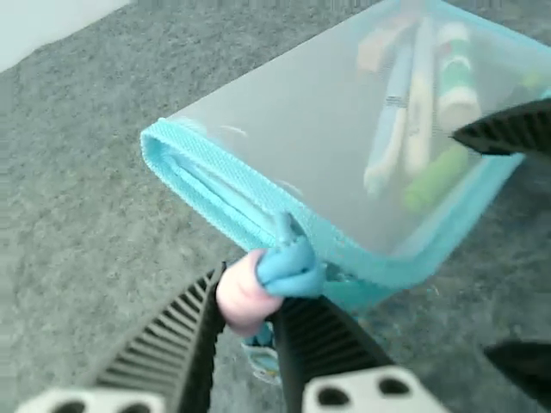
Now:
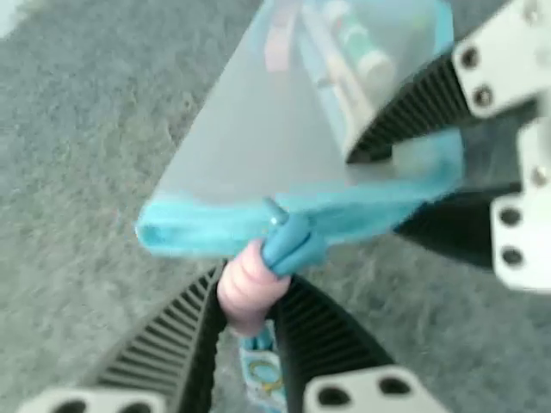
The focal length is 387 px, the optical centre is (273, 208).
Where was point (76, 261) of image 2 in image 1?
[159, 216]
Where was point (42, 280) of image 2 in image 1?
[121, 228]
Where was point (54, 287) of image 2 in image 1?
[131, 237]
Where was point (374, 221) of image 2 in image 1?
moved
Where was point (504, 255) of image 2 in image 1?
out of view
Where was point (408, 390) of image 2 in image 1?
on the gripper
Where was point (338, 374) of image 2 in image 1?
on the gripper
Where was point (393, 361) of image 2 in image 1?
on the gripper
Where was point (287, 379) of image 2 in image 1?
on the gripper
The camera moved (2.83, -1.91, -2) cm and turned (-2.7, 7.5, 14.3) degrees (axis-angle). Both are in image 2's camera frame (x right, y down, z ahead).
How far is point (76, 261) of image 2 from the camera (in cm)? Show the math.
Match in image 1: (159, 216)
Lens distortion: small
Without the rotation = (159, 216) rotated by (2.7, -7.5, -14.3) degrees = (106, 234)
Parallax in x = 106 - 76 = 30 px
Pixels from centre = 106 - 273 = -167 px
Depth = (focal length × move right - pixels from centre × move ahead) / parallax = (387 × 2.83 - (-167) × (-2)) / 30 = (1095.21 - 334) / 30 = 761.21 / 30 = 25.4 cm
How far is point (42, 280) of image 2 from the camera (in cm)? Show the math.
Match in image 1: (121, 228)
Lens distortion: small
Without the rotation = (121, 228) rotated by (2.7, -7.5, -14.3) degrees = (68, 256)
Parallax in x = 68 - 42 = 26 px
Pixels from centre = 68 - 273 = -205 px
Depth = (focal length × move right - pixels from centre × move ahead) / parallax = (387 × 2.83 - (-205) × (-2)) / 26 = (1095.21 - 410) / 26 = 685.21 / 26 = 26.4 cm
